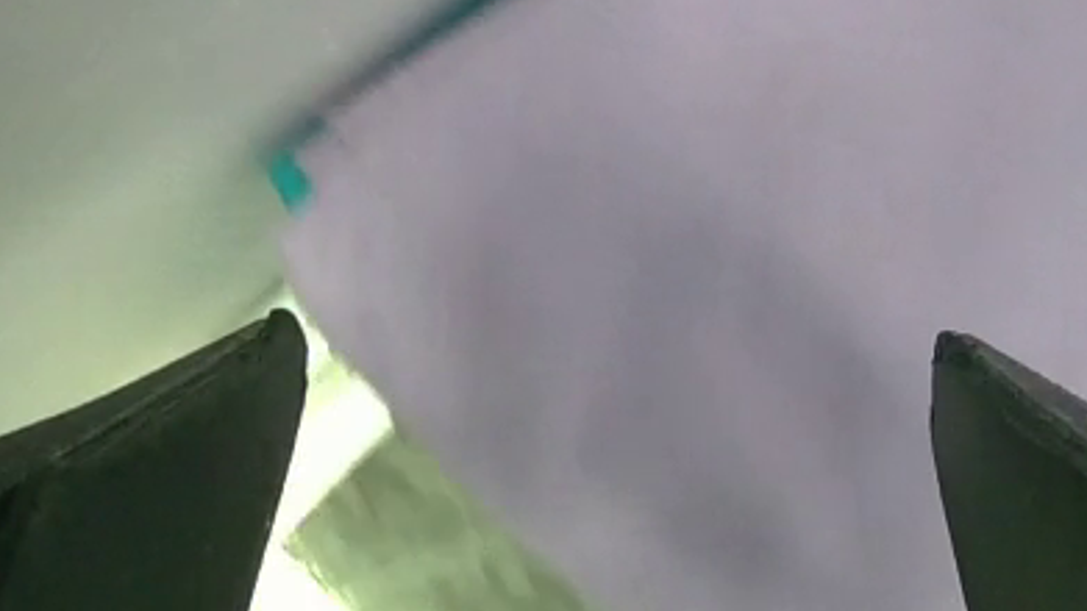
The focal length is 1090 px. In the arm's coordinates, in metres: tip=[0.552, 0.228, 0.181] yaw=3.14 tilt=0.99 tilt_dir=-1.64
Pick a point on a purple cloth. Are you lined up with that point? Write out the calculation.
Purple cloth: at (904, 84)
Going straight down, the gripper lands at: (591, 347)
Offset right in the picture ~ 0.071 m
Offset up in the picture ~ 0.060 m
Picture right, in the arm's axes = (cos(yaw), sin(yaw)) = (cos(3.14), sin(3.14)) = (-1.000, 0.002)
Picture up, in the arm's axes = (-sin(yaw), cos(yaw)) = (-0.002, -1.000)
Move = offset right * picture right + offset up * picture up = 0.071 * (-1.000, 0.002) + 0.060 * (-0.002, -1.000) = (-0.071, -0.060) m
Goal = tip + move = (0.552, 0.228) + (-0.071, -0.060) = (0.481, 0.168) m
Distance to move = sqrt((-0.071)**2 + (-0.060)**2) = 0.093 m
Lined up (within 0.02 m)? 0.093 >= 0.02, so no
